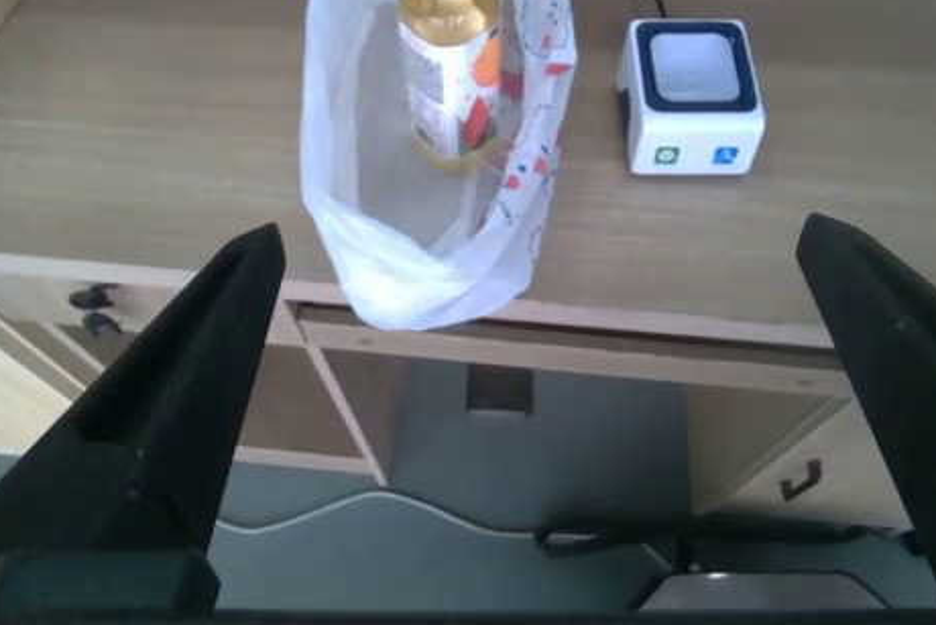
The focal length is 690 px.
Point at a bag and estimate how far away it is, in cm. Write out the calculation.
Position in the image: (432, 231)
Endpoints: (302, 110), (564, 110)
Apparent size = 564 - 302 = 262 px
True size ≈ 17.7 cm
Distance = focal length * true size / apparent size = 690 * 17.7 / 262 = 46.6 cm
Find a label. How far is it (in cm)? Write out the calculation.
Position in the image: (450, 74)
Endpoints: (407, 91), (497, 91)
Apparent size = 497 - 407 = 90 px
True size ≈ 6.2 cm
Distance = focal length * true size / apparent size = 690 * 6.2 / 90 = 47.5 cm
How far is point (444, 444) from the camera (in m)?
1.120
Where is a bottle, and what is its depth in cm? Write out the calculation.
Position in the image: (450, 11)
Endpoints: (403, 44), (499, 44)
Apparent size = 499 - 403 = 96 px
True size ≈ 6.2 cm
Distance = focal length * true size / apparent size = 690 * 6.2 / 96 = 44.6 cm
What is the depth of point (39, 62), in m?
0.600
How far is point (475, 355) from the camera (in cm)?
58.2
